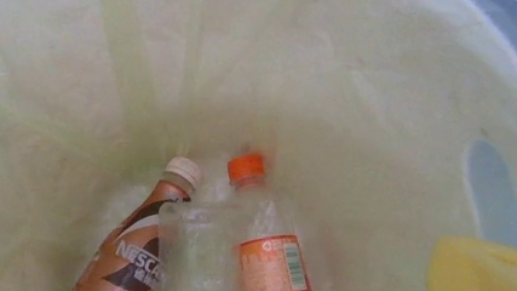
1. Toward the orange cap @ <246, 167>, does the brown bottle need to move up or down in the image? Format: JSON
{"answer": "up"}
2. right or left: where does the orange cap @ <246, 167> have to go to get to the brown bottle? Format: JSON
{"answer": "left"}
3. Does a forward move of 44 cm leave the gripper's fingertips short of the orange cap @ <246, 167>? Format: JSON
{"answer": false}
